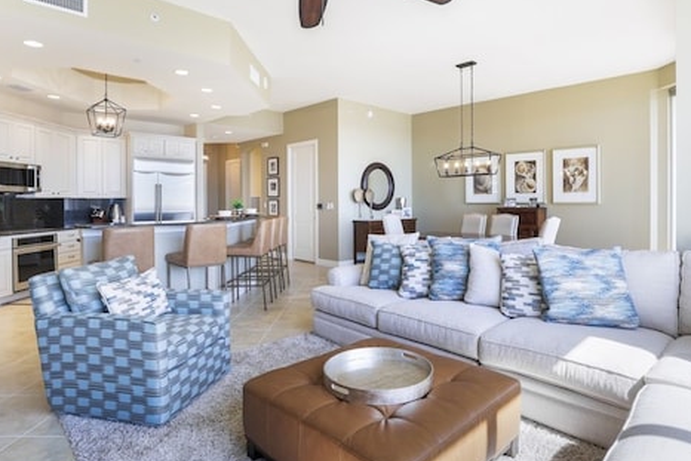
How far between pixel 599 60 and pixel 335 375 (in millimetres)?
5062

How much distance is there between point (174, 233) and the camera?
4.66 m

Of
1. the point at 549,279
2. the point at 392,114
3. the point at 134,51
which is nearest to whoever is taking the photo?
the point at 549,279

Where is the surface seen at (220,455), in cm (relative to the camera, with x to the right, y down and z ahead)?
(-58, 105, 198)

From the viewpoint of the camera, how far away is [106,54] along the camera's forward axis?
3519mm

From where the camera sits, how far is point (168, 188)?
6.80 metres

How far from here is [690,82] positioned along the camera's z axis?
224cm

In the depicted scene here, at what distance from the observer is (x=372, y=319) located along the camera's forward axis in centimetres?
293

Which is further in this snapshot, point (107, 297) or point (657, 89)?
point (657, 89)

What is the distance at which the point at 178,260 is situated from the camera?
4.29 m

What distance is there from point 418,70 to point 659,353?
4258 mm

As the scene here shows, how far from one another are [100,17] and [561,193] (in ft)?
19.8

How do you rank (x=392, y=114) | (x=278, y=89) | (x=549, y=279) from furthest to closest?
(x=392, y=114), (x=278, y=89), (x=549, y=279)

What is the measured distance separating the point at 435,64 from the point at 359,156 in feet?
8.10

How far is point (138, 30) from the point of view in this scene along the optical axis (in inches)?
128

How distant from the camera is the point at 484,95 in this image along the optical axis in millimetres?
6346

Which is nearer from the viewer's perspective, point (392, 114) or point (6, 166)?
point (6, 166)

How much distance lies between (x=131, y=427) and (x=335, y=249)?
4.85m

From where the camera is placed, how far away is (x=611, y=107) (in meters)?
5.30

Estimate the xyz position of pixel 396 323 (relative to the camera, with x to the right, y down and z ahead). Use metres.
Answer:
(0.36, 0.63, 2.73)

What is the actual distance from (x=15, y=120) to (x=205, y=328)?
440cm

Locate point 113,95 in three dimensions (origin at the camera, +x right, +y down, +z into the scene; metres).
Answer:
(-3.28, -1.94, 5.71)

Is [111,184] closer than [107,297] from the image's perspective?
No
